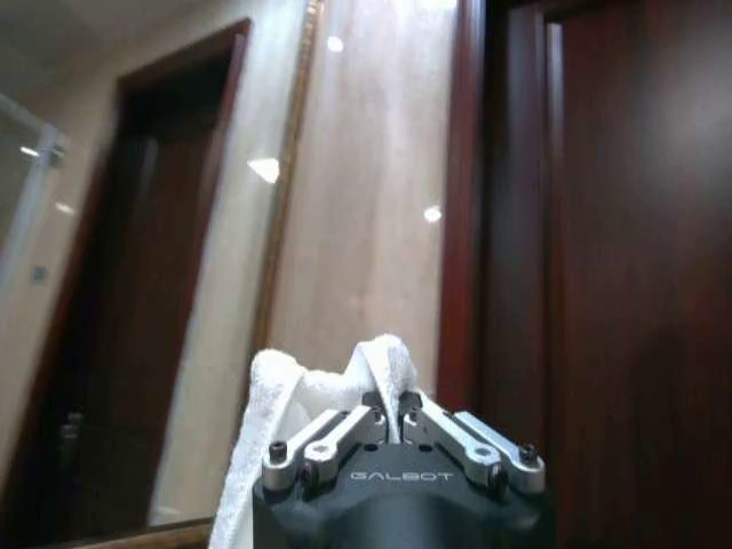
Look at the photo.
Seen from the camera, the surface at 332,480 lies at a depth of 11.9 centimetres.
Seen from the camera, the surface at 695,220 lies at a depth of 67.4 centimetres.
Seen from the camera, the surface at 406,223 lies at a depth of 84.4 centimetres.
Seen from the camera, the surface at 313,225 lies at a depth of 96.1 centimetres.
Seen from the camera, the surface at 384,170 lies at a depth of 90.7 centimetres.
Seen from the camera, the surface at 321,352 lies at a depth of 85.7 centimetres.
